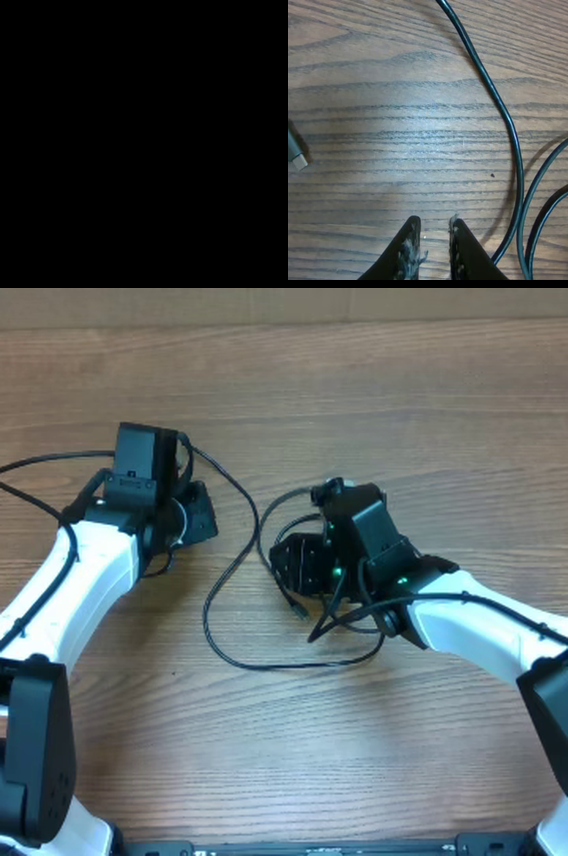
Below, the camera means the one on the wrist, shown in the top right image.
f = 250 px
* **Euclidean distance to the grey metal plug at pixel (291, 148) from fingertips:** 0.096 meters
